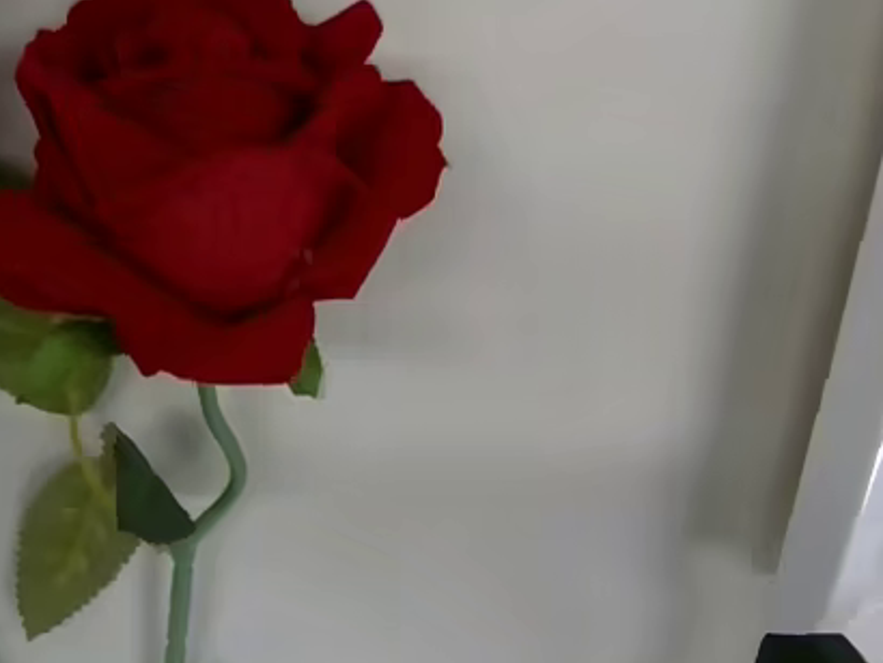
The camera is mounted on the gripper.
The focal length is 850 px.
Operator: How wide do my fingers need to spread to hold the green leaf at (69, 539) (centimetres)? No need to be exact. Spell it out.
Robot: Three centimetres.
